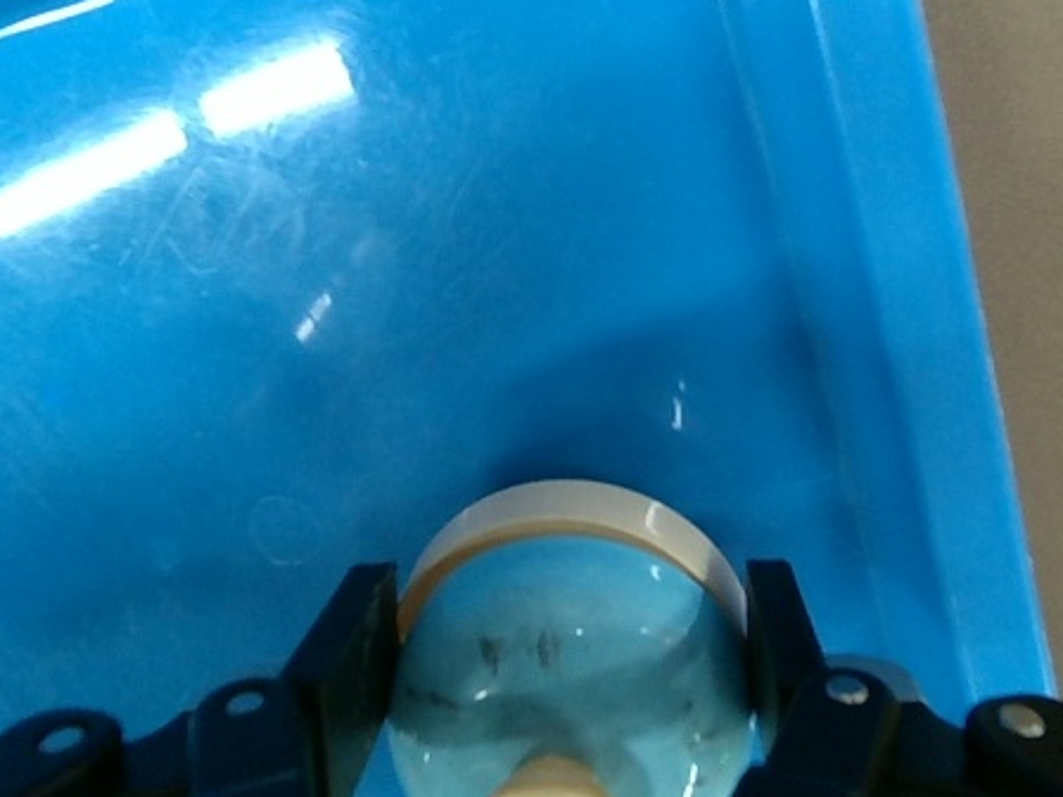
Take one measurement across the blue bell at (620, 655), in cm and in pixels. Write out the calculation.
Actual span ≈ 5.2 cm
Edges: (402, 655), (743, 655)
Apparent span = 743 − 402 = 341 px
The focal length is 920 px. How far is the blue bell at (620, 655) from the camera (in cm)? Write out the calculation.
Depth = focal length × actual span / apparent span = 920 × 5.2 / 341 = 14.0 cm
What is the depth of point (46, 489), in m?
0.19
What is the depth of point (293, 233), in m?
0.17
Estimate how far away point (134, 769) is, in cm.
10.6
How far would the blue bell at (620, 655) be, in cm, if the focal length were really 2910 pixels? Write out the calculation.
Depth = focal length × actual span / apparent span = 2910 × 5.2 / 341 = 44.4 cm
